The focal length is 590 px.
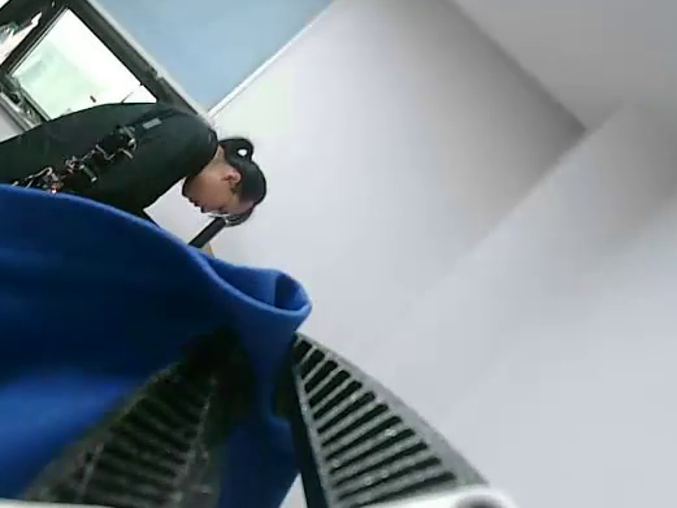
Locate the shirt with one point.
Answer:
[25, 316]

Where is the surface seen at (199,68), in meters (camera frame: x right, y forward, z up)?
(-0.506, 2.104, 0.677)

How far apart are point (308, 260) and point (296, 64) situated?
2.362 ft

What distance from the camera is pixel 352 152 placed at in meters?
2.16

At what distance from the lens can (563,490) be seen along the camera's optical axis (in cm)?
119.5

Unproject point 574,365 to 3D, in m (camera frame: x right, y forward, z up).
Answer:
(0.565, 1.470, -0.267)

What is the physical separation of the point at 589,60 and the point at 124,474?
200.5cm

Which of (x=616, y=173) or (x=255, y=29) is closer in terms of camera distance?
(x=616, y=173)

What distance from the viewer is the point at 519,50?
204.8cm

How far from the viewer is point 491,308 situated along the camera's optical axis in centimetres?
182.3

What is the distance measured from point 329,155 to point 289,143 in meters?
0.15

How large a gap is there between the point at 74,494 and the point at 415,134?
2170 mm

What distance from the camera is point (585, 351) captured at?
58.27 inches

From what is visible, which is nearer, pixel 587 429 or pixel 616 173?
pixel 587 429

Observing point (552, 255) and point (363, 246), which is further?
point (363, 246)

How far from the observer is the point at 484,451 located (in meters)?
1.48

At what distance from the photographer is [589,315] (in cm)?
158.2

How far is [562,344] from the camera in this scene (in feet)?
5.16
